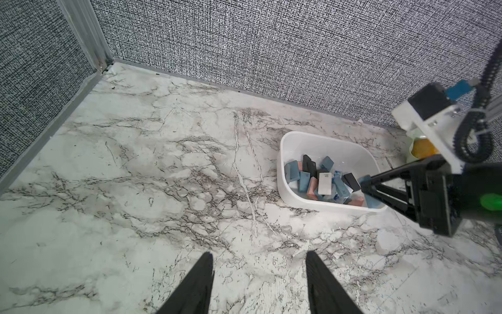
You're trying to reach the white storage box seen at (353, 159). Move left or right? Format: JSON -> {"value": "right"}
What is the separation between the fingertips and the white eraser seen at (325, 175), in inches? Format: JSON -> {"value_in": 12.1}
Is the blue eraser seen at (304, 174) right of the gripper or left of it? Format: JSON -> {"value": "right"}
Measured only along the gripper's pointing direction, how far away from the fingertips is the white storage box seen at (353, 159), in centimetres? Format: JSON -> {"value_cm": 33.8}
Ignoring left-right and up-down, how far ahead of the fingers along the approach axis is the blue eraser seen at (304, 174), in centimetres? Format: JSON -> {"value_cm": 27.8}
